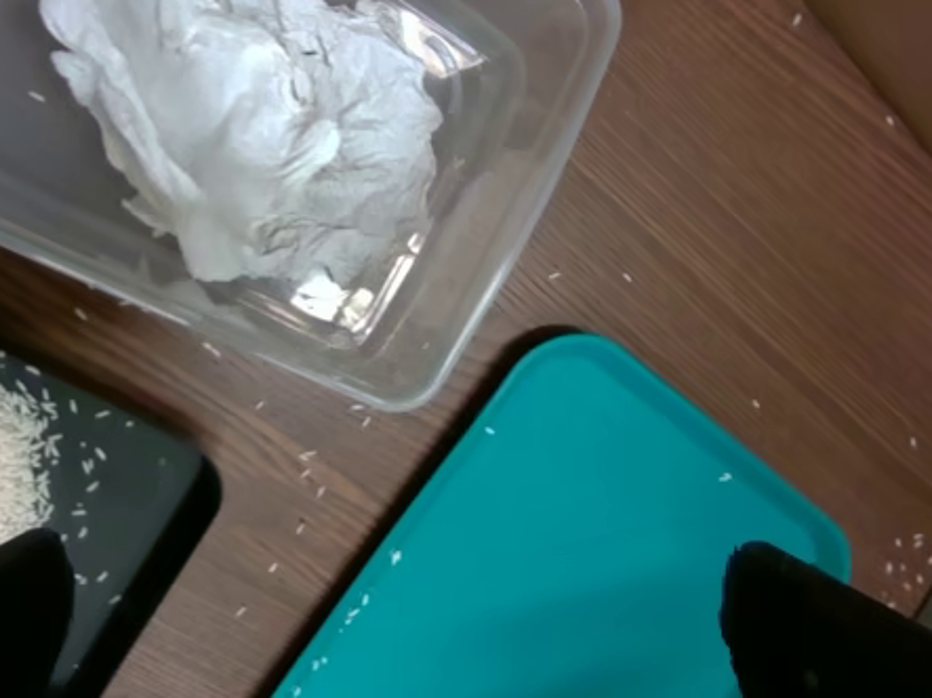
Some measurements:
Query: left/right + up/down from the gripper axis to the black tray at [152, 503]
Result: left 4.9 inches / down 6.3 inches
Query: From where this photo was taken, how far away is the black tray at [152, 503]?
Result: about 13.6 inches
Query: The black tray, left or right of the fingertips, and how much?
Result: left 4.9 inches
